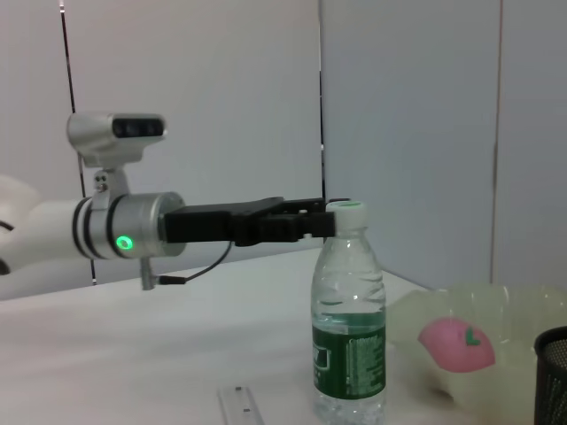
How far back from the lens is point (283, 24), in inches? 35.6 inches.
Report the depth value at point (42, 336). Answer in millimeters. 640 millimeters.
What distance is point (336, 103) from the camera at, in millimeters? 916 millimeters.
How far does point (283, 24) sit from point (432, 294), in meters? 0.544 meters.
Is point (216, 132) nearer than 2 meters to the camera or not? Yes.
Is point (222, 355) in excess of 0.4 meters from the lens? Yes.
